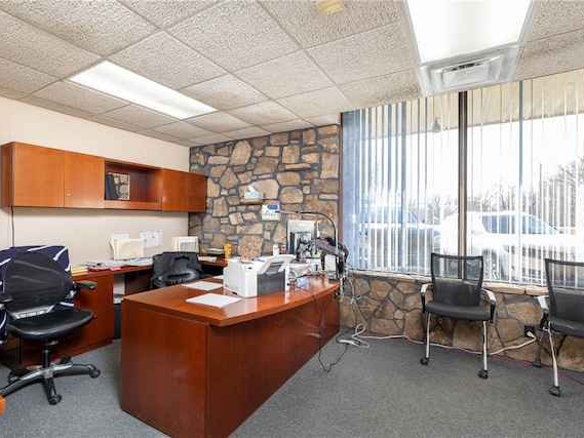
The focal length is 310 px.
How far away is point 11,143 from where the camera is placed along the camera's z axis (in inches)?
107

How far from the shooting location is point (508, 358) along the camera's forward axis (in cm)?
303

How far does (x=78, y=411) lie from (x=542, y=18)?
3.89m

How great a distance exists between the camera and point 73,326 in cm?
232

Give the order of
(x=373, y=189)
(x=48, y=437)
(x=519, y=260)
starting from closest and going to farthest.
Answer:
(x=48, y=437)
(x=519, y=260)
(x=373, y=189)

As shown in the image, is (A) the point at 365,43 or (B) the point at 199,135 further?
(B) the point at 199,135

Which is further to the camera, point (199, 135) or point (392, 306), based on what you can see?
point (199, 135)

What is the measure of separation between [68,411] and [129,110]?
2.81 m

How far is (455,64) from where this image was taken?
2.53 meters

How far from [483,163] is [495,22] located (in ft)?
4.98

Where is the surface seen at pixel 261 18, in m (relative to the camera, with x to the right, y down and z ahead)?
(-0.19, -1.21, 1.86)

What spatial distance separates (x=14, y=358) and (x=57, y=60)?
2.59 m

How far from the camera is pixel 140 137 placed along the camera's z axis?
4204 mm

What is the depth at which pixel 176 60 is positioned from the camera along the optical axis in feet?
7.56

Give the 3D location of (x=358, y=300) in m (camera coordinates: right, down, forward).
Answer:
(0.78, 0.96, 3.67)

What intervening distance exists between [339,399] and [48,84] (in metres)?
3.57

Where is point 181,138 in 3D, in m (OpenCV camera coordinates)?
(-1.65, -1.19, 4.51)

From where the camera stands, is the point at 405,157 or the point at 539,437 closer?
the point at 539,437

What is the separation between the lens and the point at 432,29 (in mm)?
2088

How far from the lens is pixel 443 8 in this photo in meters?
1.90

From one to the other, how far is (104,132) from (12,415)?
3020 millimetres

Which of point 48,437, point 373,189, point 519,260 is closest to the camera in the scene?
point 48,437

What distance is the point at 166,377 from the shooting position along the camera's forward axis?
72.1 inches
